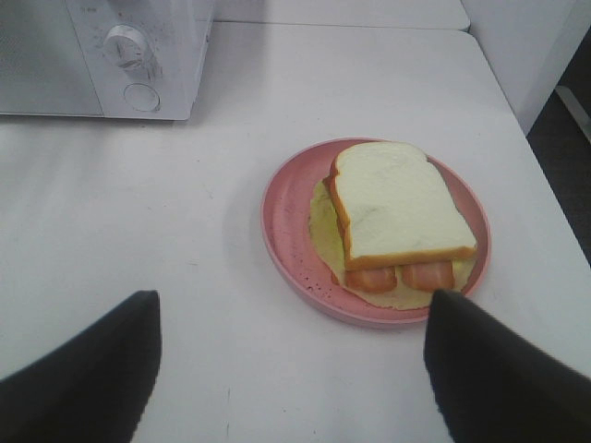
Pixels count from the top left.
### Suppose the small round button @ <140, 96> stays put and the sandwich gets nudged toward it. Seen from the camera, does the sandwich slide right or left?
Left.

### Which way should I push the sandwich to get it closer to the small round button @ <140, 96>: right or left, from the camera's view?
Left.

